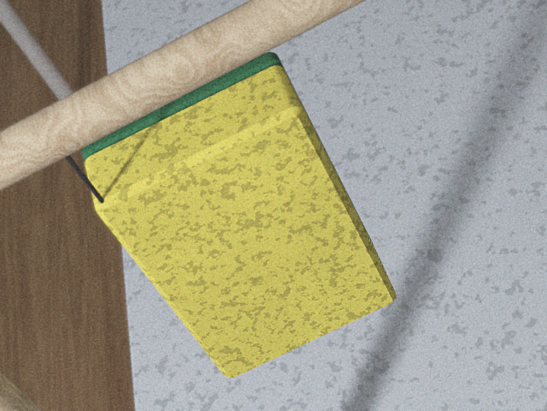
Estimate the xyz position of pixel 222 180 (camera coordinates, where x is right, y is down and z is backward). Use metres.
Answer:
(-0.015, -0.007, -0.342)

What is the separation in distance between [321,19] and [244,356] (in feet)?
0.464

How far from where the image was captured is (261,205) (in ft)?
1.162

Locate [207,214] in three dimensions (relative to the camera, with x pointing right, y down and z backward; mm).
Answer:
(-20, 3, -350)

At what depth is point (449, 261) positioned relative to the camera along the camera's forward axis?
25.07 inches

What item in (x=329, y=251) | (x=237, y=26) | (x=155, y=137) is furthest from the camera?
(x=329, y=251)

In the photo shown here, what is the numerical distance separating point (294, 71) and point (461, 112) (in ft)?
0.430

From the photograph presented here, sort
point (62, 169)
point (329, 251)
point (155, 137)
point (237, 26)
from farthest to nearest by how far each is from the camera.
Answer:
point (62, 169)
point (329, 251)
point (155, 137)
point (237, 26)

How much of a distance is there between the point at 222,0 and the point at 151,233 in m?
0.530

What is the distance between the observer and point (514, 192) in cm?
65.0

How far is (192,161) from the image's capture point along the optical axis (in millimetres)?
335

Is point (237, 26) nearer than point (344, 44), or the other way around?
point (237, 26)

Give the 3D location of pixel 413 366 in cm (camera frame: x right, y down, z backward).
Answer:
(7.3, 8.4, -60.5)

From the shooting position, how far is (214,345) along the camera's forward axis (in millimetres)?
394

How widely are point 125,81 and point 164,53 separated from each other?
0.013 m

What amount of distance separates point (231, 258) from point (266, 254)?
0.038ft

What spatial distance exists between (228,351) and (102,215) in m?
0.083

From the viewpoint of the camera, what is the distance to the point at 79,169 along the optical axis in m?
0.327

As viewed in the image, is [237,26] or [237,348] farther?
[237,348]

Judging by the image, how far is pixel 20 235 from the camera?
182.9 centimetres

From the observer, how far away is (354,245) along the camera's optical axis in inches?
14.89

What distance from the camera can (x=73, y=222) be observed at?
1.803m

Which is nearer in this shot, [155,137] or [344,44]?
[155,137]
